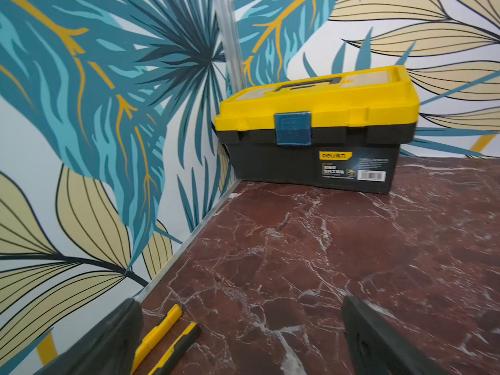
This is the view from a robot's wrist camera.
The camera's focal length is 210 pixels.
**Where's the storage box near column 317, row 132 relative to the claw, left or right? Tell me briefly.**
Right!

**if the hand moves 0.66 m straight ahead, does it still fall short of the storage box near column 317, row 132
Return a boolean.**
false

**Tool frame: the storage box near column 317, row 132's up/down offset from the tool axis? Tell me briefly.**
Approximately 0.002 m up.

